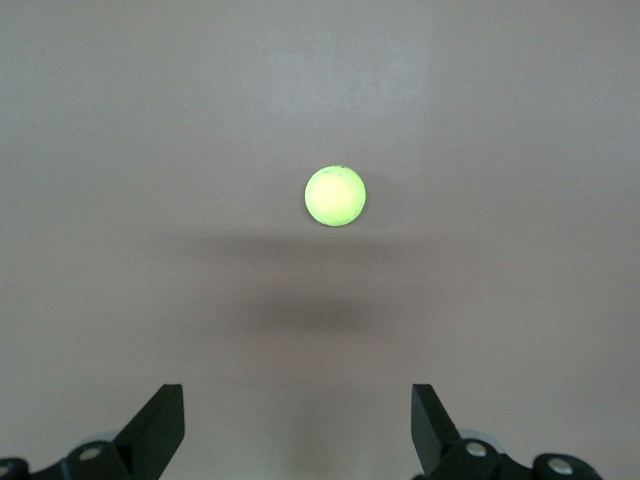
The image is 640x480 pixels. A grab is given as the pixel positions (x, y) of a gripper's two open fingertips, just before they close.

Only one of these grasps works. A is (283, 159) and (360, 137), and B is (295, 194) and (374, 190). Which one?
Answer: B

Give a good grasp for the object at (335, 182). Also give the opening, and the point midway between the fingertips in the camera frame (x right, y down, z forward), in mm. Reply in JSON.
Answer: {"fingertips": [[298, 206], [372, 184]], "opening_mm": 86, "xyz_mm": [14, -54, 432]}

